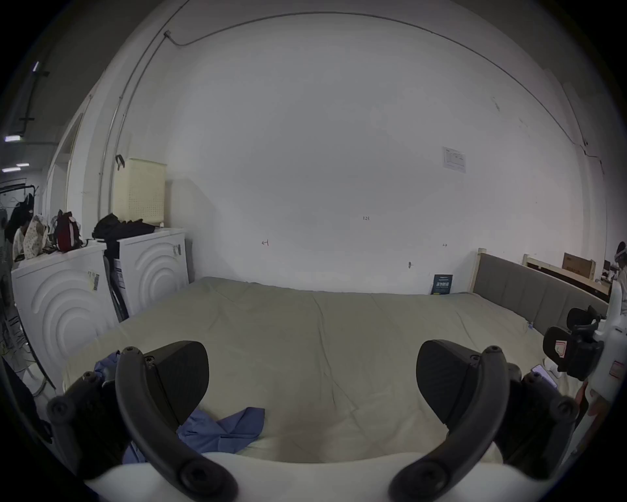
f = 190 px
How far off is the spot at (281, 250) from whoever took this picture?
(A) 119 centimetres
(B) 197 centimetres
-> A
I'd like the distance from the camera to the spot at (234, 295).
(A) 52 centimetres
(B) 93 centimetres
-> B
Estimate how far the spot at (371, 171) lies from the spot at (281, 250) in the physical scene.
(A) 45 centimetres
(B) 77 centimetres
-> B
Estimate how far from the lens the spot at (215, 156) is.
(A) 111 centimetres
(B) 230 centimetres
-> A
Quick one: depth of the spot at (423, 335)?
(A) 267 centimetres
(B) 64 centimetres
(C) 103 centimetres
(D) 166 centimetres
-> B
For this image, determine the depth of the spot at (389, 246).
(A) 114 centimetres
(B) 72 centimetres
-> A
